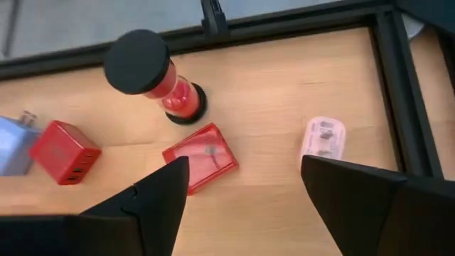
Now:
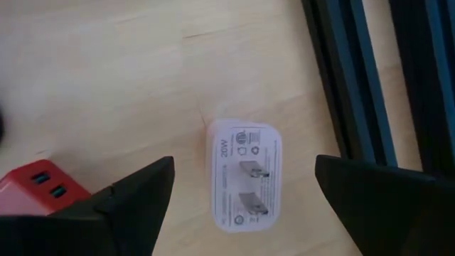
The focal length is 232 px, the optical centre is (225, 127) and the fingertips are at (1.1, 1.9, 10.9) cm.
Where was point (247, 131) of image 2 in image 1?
[326, 121]
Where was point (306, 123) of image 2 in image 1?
[373, 146]
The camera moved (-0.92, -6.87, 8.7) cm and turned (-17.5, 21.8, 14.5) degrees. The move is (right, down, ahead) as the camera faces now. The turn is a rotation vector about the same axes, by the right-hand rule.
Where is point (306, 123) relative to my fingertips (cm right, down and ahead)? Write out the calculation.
Same point in image 1: (373, 146)
Lens distortion: small
Without the rotation = (373, 146) rotated by (17.5, -21.8, -14.5) degrees = (264, 53)
Shift in y = 53 - 123 = -70 px
Pixels from centre = 53 - 127 = -74 px
Depth = (focal length * move down - pixels from centre * move ahead) / shift = (232 * (-6.87) - (-74) * 8.7) / (-70) = (-1593.84 - (-643.8)) / (-70) = -950.04 / (-70) = 13.6 cm
Right of the camera = (x - centre x) * depth / focal length = (306 - 225) * 13.6 / 232 = 4.7 cm
Down from the camera = (y - centre y) * depth / focal length = (123 - 127) * 13.6 / 232 = -0.2 cm
From the fingertips = (right, down, depth) - fingertips = (4.7, -0.2, 13.6) - (1.1, 1.9, 10.9) = (3.6, -2.1, 2.7) cm
Between the fingers? no
